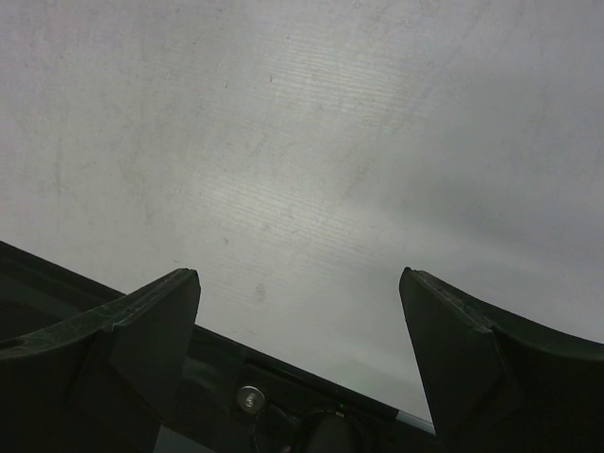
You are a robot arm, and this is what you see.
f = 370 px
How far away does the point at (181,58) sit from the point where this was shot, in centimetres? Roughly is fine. 30 centimetres from the camera.
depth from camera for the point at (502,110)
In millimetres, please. Estimated at 251 millimetres.
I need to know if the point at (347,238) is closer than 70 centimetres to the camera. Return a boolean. True
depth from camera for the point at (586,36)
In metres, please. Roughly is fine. Looks like 0.23 metres.
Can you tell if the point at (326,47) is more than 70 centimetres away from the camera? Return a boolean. False
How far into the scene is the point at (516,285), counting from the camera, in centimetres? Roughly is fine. Around 27 centimetres.
